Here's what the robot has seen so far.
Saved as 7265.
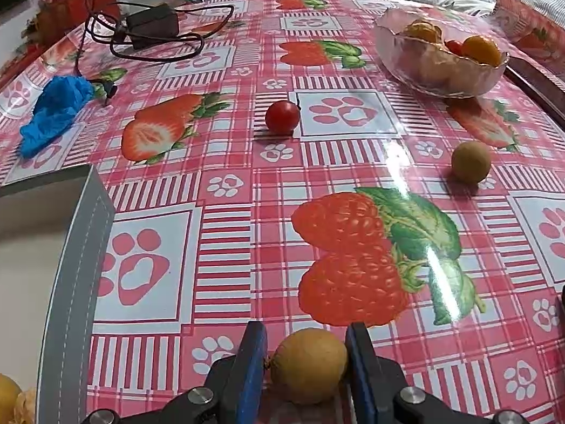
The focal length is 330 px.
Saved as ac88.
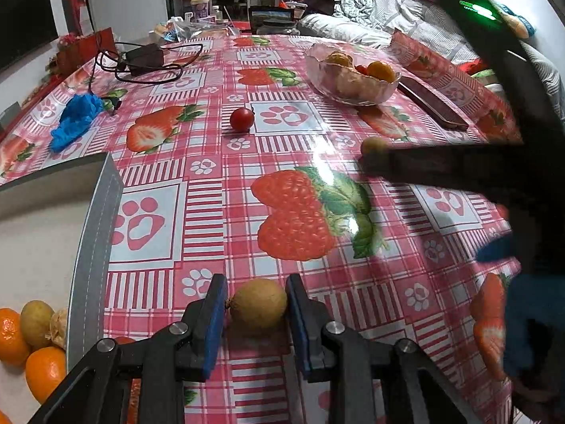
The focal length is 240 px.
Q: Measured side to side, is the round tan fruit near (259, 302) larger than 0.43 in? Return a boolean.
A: true
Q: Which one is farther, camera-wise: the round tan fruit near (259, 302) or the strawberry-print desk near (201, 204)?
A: That would be the strawberry-print desk.
